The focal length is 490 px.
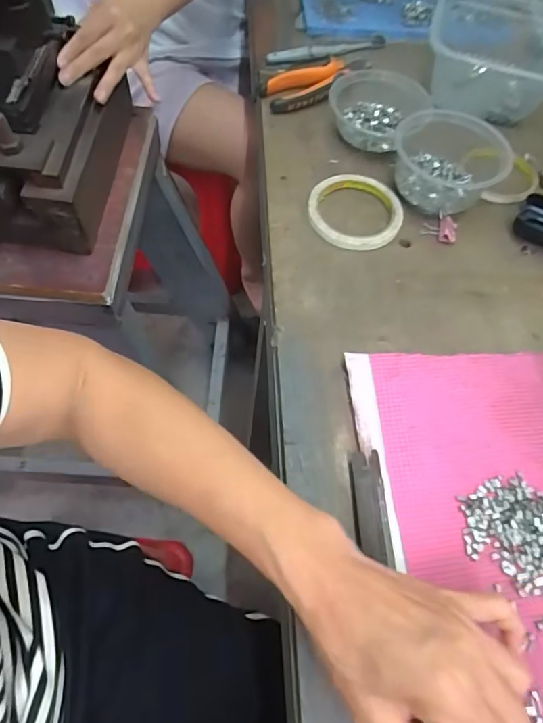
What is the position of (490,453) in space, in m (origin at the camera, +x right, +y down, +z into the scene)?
(0.170, 0.070, 0.386)

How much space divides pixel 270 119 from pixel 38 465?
0.711 meters

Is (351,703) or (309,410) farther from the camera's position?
(309,410)

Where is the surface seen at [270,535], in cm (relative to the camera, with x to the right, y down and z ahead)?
(-0.1, 9.8, 28.1)

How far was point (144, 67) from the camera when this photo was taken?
49.6cm

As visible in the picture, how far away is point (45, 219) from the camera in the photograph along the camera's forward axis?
0.453 meters

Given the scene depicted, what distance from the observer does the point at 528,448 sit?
1.282 feet

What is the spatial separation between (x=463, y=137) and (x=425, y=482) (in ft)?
1.281

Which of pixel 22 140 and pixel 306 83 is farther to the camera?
pixel 306 83

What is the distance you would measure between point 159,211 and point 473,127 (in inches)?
17.07

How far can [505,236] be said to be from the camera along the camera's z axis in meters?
0.511

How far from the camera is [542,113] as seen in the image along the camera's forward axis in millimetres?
563

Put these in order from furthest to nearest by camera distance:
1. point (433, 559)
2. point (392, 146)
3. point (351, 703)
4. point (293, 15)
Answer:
point (293, 15), point (392, 146), point (433, 559), point (351, 703)

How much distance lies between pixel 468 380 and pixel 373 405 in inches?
3.44

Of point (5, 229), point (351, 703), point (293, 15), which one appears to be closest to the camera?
point (351, 703)

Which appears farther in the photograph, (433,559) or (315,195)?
(315,195)

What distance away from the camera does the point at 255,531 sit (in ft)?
0.933

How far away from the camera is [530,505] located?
365mm

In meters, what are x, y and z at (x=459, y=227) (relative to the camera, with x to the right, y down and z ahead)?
(0.196, -0.141, 0.503)

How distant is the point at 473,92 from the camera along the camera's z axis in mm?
624

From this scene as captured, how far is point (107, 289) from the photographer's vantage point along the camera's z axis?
1.590 ft

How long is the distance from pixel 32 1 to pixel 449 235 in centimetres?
42.9

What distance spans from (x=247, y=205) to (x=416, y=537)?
643 mm
